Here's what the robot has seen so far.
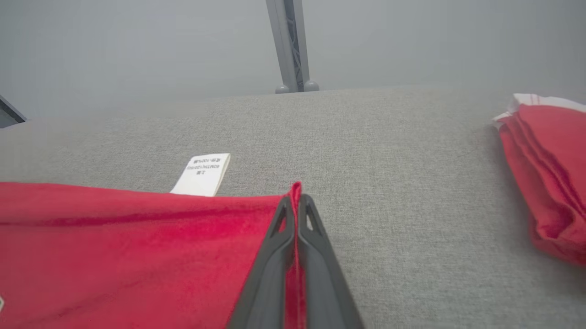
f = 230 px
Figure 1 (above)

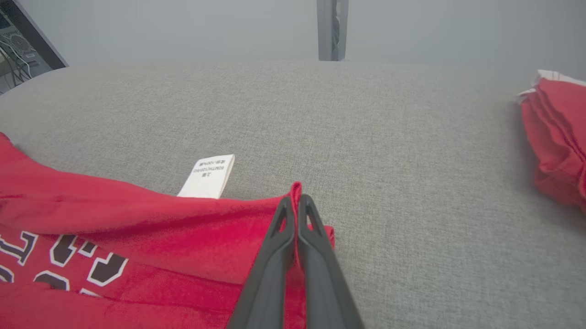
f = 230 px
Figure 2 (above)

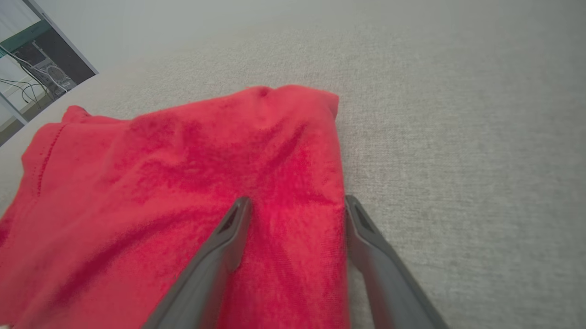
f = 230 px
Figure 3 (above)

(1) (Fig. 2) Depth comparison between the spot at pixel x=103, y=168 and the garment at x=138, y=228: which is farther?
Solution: spot at pixel x=103, y=168
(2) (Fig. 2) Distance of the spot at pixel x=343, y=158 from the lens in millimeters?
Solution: 193
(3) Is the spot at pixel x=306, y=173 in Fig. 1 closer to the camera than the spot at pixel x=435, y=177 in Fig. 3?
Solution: No.
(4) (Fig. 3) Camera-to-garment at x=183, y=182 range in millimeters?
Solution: 116
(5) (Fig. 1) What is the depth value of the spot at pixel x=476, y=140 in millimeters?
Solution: 196
